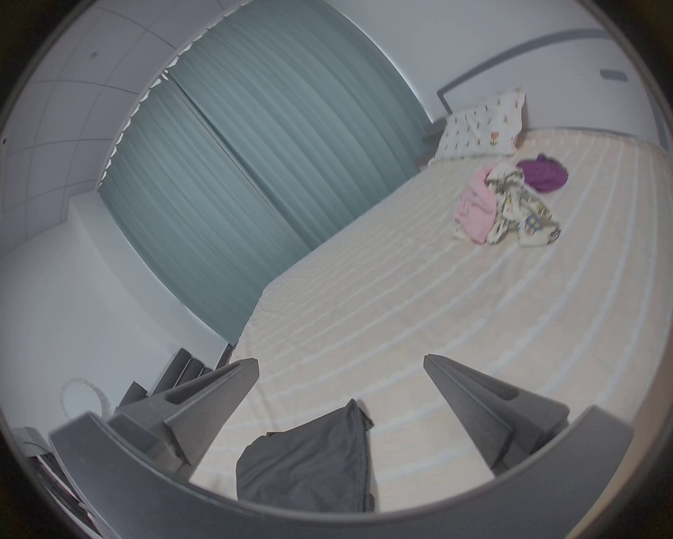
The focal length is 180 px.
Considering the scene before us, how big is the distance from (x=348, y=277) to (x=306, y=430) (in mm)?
508

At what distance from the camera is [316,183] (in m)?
1.462

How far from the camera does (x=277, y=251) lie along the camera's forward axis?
5.551 feet

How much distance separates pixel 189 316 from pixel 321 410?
2331 mm

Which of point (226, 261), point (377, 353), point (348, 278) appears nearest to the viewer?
point (377, 353)

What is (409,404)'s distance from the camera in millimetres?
240

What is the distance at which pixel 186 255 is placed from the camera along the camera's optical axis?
5.284 ft

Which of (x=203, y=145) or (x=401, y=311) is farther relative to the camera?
(x=203, y=145)

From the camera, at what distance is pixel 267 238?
1639 millimetres

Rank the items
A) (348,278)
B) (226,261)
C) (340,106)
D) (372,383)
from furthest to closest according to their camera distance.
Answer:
(226,261)
(340,106)
(348,278)
(372,383)

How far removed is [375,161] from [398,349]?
5.098ft

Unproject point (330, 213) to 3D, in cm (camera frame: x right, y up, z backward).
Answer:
(-5.4, 50.1, -157.7)

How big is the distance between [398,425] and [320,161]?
1650 mm

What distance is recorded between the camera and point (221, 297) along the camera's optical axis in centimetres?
186.0

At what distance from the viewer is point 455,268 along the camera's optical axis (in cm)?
38.6

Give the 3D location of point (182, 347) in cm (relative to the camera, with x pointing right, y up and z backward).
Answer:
(-170.4, -85.6, -153.9)

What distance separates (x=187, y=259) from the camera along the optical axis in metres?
1.631

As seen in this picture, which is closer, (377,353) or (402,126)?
(377,353)

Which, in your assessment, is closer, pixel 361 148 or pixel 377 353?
pixel 377 353

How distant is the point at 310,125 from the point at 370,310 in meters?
1.535

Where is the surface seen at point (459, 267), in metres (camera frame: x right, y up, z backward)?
(0.290, 0.005, -0.380)

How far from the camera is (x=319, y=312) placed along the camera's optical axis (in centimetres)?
63.4

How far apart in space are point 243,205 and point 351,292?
141.7 cm
